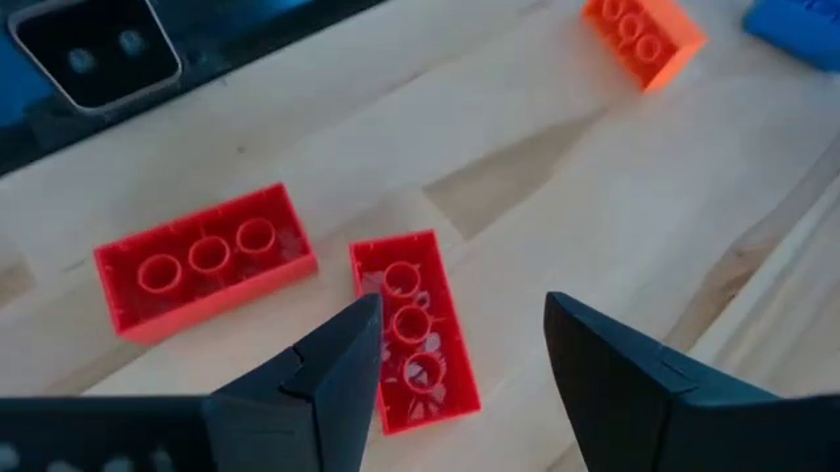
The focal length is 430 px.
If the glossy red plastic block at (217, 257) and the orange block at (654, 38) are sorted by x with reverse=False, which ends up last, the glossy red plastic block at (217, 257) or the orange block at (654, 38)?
the orange block
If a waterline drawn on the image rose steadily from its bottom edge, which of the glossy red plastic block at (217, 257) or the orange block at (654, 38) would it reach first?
the glossy red plastic block
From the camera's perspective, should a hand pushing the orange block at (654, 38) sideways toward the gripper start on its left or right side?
right
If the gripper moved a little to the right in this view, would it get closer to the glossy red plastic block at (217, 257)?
no
